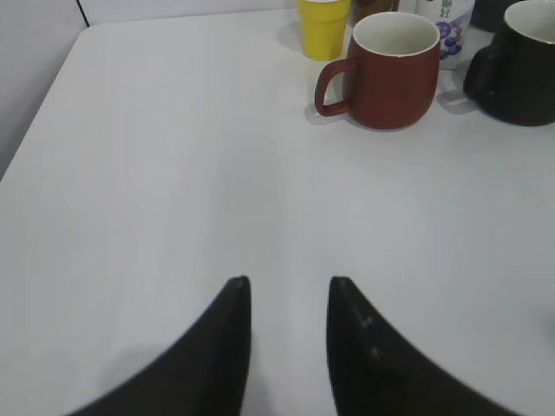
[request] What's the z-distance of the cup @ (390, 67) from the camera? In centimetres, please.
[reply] Approx. 36.7 centimetres
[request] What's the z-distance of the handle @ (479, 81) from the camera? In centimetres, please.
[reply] Approx. 39.3 centimetres
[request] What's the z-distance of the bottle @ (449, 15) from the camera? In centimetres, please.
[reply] Approx. 43.9 centimetres
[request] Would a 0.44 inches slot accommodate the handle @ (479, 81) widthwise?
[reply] No
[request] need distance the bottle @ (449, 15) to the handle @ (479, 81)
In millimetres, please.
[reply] Approx. 93 millimetres
